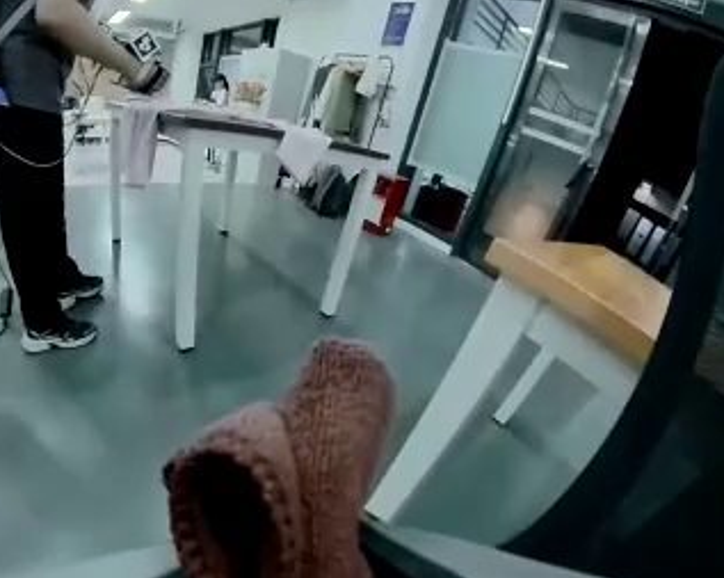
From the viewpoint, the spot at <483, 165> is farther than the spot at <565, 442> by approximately 1.7 m.
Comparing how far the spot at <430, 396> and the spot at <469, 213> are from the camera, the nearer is the spot at <430, 396>.
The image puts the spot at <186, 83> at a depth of 5.4 m.
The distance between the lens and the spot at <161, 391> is 0.9 m.
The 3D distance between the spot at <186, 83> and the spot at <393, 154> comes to 4.7 m.
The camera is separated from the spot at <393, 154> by 3.3 m.
